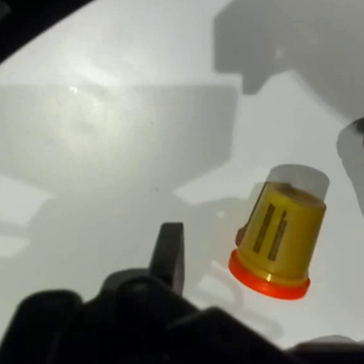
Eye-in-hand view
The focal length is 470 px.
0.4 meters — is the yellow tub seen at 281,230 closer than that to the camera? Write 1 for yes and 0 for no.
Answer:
1
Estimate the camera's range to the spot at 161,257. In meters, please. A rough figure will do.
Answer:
0.13 meters
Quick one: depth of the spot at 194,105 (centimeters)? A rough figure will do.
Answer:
27 centimeters
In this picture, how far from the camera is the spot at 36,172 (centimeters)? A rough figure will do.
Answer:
30 centimeters
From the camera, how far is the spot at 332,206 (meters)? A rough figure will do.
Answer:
0.30 meters
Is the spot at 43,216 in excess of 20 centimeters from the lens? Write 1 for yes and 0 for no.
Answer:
1
